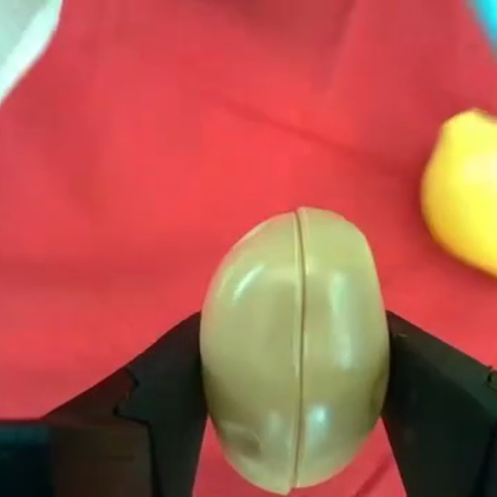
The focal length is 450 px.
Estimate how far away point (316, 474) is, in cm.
8.6
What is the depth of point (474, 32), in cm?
17.9
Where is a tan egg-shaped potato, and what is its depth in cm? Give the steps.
Location: (294, 330)
Opposite edges: (203, 365), (389, 336)
Size in the image = sqrt((389 - 203)^2 + (365 - 336)^2) = 188 px
Actual size ≈ 3.5 cm
Distance from the camera = focal length * actual size / size in the image = 450 * 3.5 / 188 = 8.4 cm
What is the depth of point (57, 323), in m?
0.150
